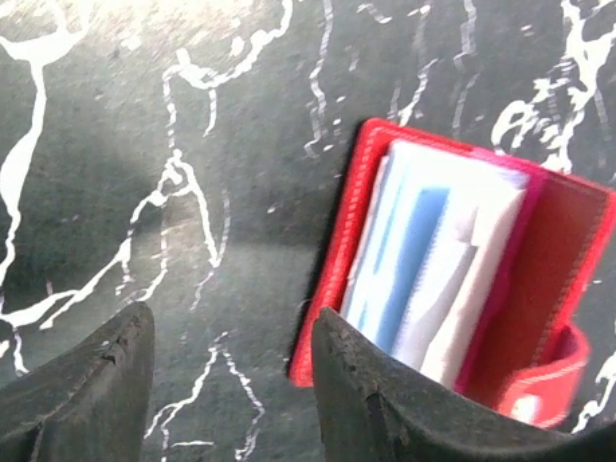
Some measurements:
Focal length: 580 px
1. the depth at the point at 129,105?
About 16.1 centimetres.
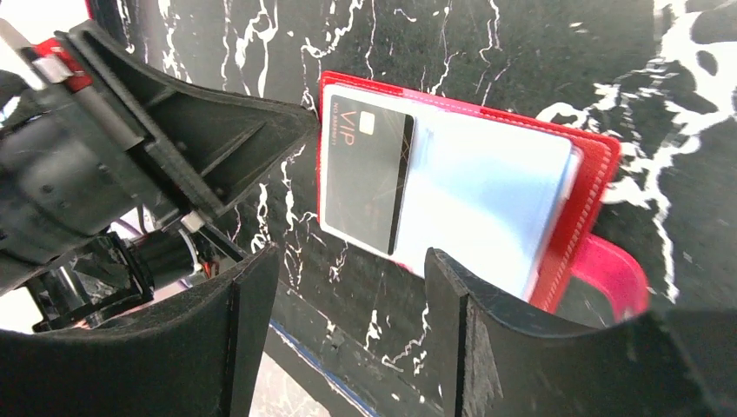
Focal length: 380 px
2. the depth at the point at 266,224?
About 32.4 centimetres.
